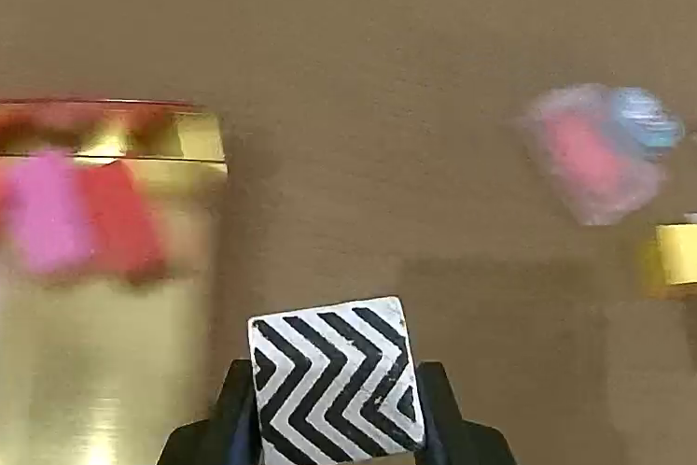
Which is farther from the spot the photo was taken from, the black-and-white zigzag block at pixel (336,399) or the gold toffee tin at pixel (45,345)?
gold toffee tin
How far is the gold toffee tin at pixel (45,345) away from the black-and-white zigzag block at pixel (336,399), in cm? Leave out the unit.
17.6
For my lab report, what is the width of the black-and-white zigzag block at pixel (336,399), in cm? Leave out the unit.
3.0
